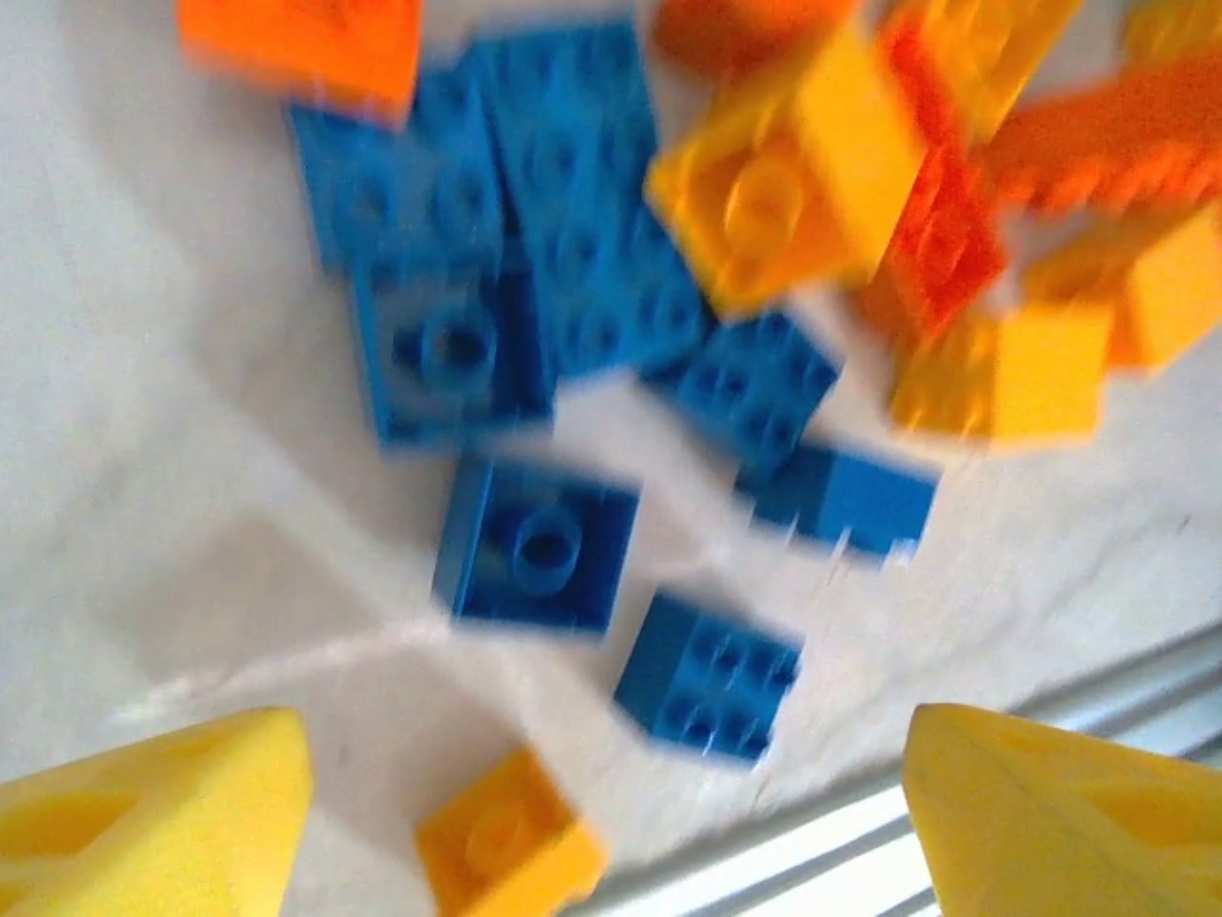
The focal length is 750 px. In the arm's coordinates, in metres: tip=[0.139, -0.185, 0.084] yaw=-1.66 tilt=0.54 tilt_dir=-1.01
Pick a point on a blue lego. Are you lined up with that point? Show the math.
Blue lego: at (537, 535)
Where the gripper would land: (484, 619)
Offset right in the image ~ 0.012 m
Offset up in the image ~ 0.013 m
Image right, in the arm's axes = (cos(yaw), sin(yaw)) = (cos(-1.66), sin(-1.66)) = (-0.089, -0.996)
Image up, in the arm's axes = (-sin(yaw), cos(yaw)) = (0.996, -0.089)
Move = offset right * image right + offset up * image up = 0.012 * (-0.089, -0.996) + 0.013 * (0.996, -0.089) = (0.012, -0.013) m
Target = tip + move = (0.139, -0.185) + (0.012, -0.013) = (0.151, -0.198) m
Length of the move = sqrt(0.012**2 + (-0.013)**2) = 0.018 m
Lined up (within 0.02 m)? 0.018 < 0.02, so yes
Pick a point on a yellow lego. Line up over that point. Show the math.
Yellow lego: at (506, 849)
Where the gripper would land: (484, 619)
Offset right in the image ~ 0.002 m
Offset up in the image ~ -0.048 m
Image right, in the arm's axes = (cos(yaw), sin(yaw)) = (cos(-1.66), sin(-1.66)) = (-0.089, -0.996)
Image up, in the arm's axes = (-sin(yaw), cos(yaw)) = (0.996, -0.089)
Move = offset right * image right + offset up * image up = 0.002 * (-0.089, -0.996) + (-0.048) * (0.996, -0.089) = (-0.048, 0.002) m
Target = tip + move = (0.139, -0.185) + (-0.048, 0.002) = (0.091, -0.183) m
Length of the move = sqrt((-0.048)**2 + 0.002**2) = 0.048 m
Already lined up (within 0.02 m)? 0.048 >= 0.02, so no
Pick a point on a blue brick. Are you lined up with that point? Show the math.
Blue brick: at (749, 390)
Where the gripper would land: (484, 619)
Offset right in the image ~ 0.057 m
Offset up in the image ~ 0.040 m
Image right, in the arm's axes = (cos(yaw), sin(yaw)) = (cos(-1.66), sin(-1.66)) = (-0.089, -0.996)
Image up, in the arm's axes = (-sin(yaw), cos(yaw)) = (0.996, -0.089)
Move = offset right * image right + offset up * image up = 0.057 * (-0.089, -0.996) + 0.040 * (0.996, -0.089) = (0.035, -0.060) m
Target = tip + move = (0.139, -0.185) + (0.035, -0.060) = (0.174, -0.245) m
Length of the move = sqrt(0.035**2 + (-0.060)**2) = 0.069 m
Lined up (within 0.02 m)? 0.069 >= 0.02, so no
